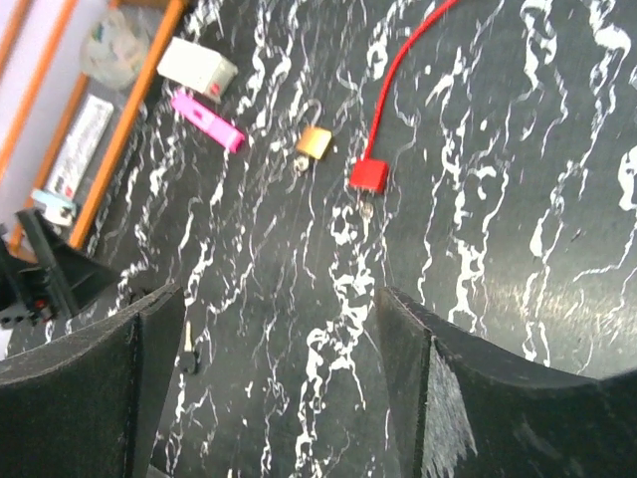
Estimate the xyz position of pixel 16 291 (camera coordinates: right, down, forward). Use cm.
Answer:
(-25.4, 4.4, 34.8)

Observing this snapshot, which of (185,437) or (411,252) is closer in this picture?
(411,252)

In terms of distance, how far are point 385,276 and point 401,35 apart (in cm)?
26.9

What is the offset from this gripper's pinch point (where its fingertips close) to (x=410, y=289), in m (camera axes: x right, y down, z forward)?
(0.101, 0.029, 0.265)

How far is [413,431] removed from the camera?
103 mm

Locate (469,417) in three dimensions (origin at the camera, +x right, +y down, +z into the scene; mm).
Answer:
(24, 29, 70)

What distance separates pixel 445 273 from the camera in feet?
1.320

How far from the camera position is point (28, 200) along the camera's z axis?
0.719 m

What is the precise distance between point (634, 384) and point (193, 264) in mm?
541

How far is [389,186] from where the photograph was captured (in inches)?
17.64

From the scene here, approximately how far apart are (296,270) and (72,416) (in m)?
0.404

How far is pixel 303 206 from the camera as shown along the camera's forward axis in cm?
49.1

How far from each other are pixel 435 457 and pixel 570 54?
1.397 ft

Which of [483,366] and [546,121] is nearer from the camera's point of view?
[483,366]

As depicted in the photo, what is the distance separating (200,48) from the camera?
585 mm

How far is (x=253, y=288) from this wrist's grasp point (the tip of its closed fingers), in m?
0.356

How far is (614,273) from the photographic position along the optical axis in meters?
0.344

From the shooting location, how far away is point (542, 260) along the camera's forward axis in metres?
0.368

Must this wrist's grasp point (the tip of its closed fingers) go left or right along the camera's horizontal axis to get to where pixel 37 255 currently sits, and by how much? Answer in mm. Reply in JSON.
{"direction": "left", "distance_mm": 221}

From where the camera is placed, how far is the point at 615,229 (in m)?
0.350

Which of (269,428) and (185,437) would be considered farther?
(185,437)

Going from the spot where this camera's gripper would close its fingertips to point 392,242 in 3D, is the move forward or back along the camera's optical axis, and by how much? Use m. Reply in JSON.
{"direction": "forward", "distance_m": 0.284}

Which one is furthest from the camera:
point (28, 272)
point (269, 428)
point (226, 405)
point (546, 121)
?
point (226, 405)

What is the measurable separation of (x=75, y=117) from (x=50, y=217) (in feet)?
0.622

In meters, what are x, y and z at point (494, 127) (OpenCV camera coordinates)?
(0.165, -0.104, 0.413)

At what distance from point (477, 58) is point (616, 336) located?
0.282 m

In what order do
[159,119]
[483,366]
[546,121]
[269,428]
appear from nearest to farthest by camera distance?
[483,366]
[546,121]
[269,428]
[159,119]
